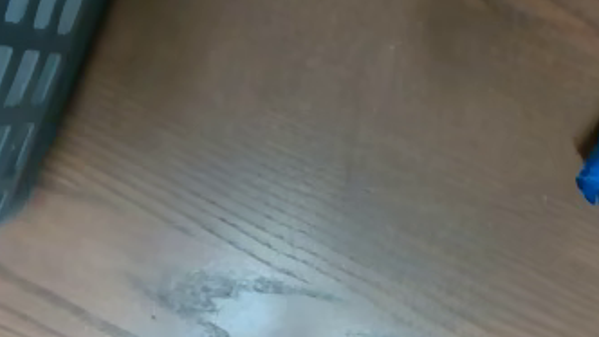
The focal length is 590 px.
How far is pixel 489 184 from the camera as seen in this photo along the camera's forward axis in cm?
32.1

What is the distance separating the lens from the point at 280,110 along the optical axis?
0.33 m

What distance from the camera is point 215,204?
34.3cm

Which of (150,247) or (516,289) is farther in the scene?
(150,247)

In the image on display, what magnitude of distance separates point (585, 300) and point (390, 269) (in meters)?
0.12

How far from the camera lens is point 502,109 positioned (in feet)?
1.04

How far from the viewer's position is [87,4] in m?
0.31

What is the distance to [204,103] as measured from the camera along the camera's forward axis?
1.112 feet

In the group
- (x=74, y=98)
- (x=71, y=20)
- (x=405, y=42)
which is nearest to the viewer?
(x=71, y=20)

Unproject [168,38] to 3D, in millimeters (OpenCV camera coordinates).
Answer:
(-70, -71, 339)

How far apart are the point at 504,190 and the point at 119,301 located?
0.23m

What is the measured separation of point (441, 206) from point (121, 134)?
0.18 meters

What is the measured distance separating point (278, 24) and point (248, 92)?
41 mm

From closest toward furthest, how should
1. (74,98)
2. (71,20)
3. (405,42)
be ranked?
(71,20)
(405,42)
(74,98)

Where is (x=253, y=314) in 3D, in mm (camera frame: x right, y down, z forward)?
(-26, 86, 345)

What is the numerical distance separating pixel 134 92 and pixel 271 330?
0.16m

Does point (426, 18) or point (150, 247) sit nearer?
point (426, 18)

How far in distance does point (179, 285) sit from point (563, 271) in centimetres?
22.3

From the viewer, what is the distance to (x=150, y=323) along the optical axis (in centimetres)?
35.3

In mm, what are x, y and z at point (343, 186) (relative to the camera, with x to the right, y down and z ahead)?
(26, 10, 332)

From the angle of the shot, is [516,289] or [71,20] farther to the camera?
[516,289]

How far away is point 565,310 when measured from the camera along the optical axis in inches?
12.60

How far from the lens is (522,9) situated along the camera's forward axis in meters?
0.31
